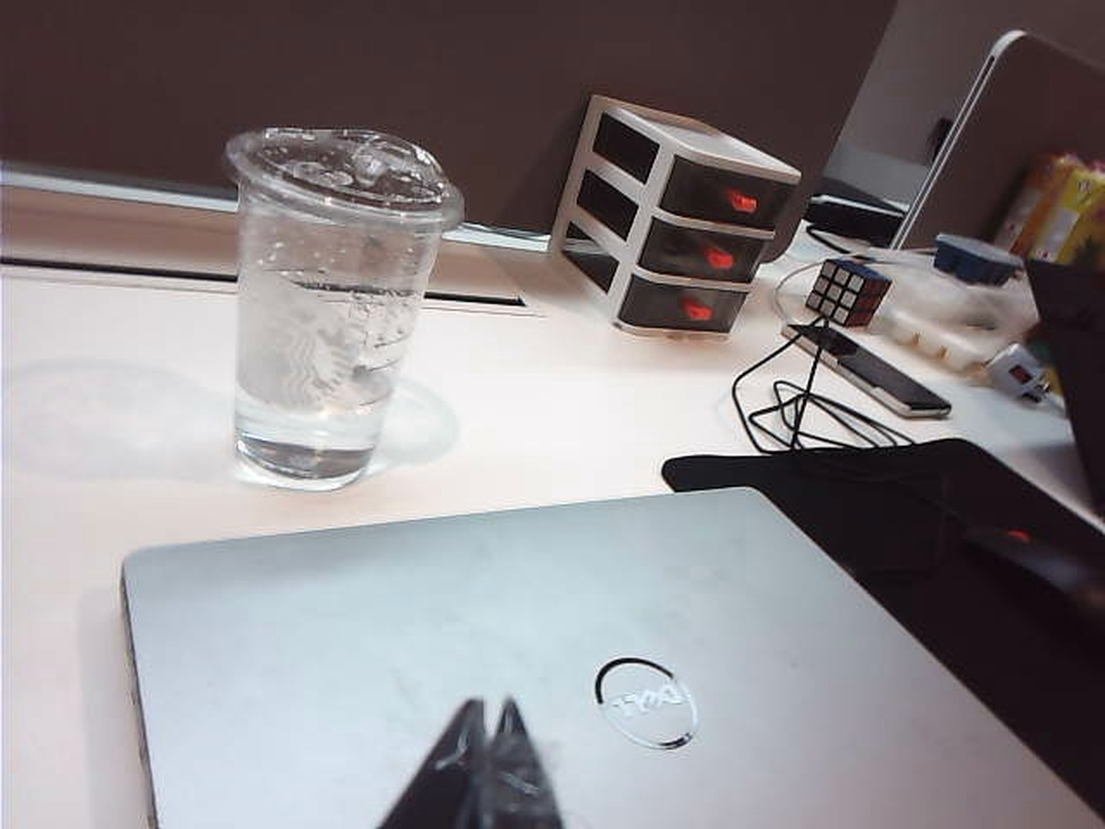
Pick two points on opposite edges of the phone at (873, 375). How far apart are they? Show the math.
Actual span ~ 16.7 cm
Edges: (793, 324), (937, 417)
Span in pixels = sqrt((937 - 793)**2 + (417 - 324)**2) = 171 px
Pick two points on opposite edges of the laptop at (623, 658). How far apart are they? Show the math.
Actual span ~ 33.0 cm
Edges: (133, 658), (933, 658)
Span in pixels = 933 - 133 = 800 px
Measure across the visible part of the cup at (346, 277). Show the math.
Actual span ~ 16.0 cm
Edges: (342, 129), (353, 478)
Span in pixels = sqrt((353 - 342)**2 + (478 - 129)**2) = 349 px
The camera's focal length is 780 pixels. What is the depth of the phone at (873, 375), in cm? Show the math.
Depth = focal length * actual span / span in pixels = 780 * 16.7 / 171 = 76.2 cm
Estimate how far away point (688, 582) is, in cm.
36.0
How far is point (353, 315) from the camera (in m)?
0.322
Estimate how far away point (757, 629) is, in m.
0.346
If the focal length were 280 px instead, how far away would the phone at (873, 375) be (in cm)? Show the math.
Depth = focal length * actual span / span in pixels = 280 * 16.7 / 171 = 27.3 cm
